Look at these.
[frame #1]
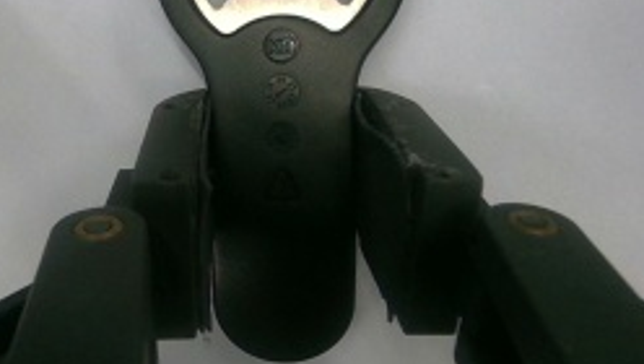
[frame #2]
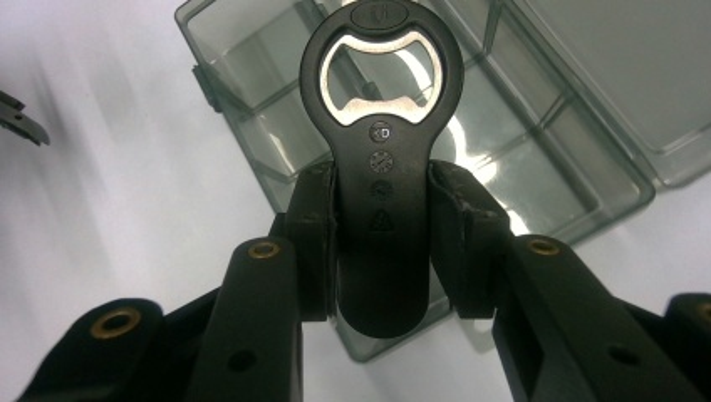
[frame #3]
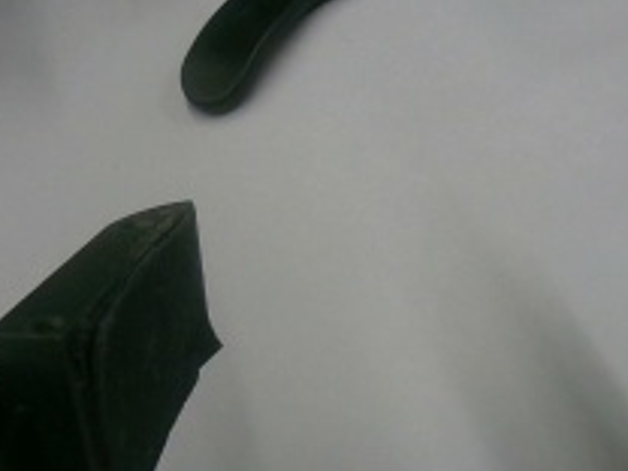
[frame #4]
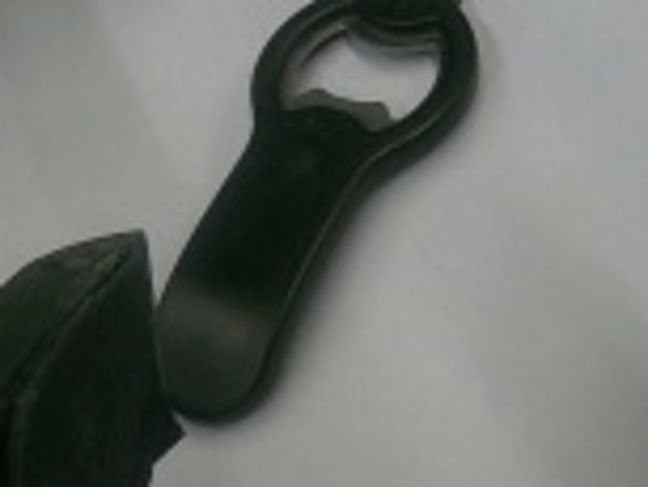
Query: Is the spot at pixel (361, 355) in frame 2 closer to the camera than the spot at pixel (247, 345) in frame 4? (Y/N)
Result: N
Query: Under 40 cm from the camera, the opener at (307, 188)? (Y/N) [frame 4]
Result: Y
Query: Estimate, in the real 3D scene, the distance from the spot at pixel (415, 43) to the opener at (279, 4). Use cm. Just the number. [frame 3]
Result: 4.7
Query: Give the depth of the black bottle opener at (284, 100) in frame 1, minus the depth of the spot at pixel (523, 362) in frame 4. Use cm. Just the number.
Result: -6.3
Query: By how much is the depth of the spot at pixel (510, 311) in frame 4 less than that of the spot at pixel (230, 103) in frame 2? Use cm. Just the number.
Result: 4.4
